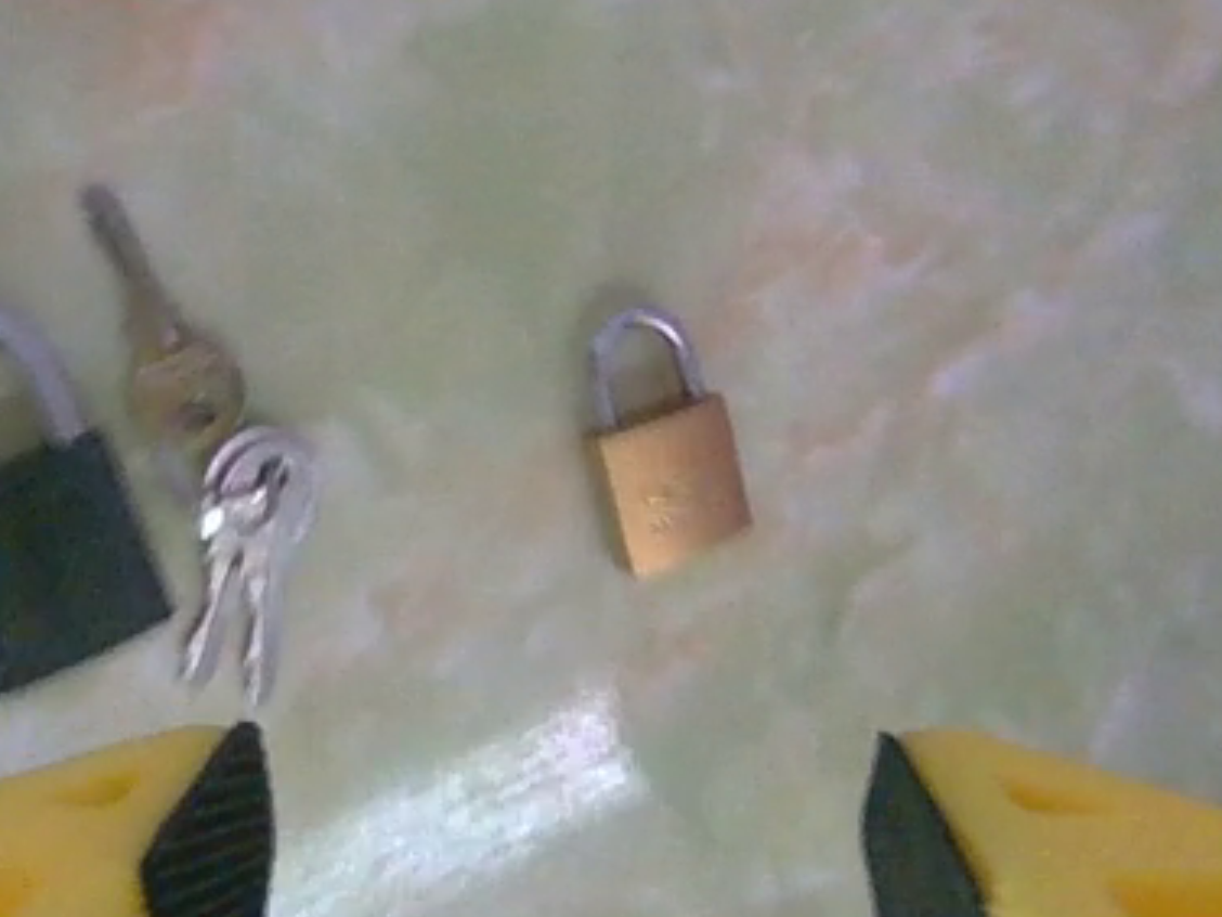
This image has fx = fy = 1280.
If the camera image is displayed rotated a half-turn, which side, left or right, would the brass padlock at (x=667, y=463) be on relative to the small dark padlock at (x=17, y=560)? Left.
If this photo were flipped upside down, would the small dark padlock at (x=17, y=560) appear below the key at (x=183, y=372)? No.
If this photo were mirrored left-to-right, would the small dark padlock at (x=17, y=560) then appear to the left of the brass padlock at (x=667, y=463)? No.
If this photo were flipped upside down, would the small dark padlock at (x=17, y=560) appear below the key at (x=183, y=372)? No.
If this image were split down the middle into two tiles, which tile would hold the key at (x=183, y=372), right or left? Left.
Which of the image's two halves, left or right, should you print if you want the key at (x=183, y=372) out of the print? Right.
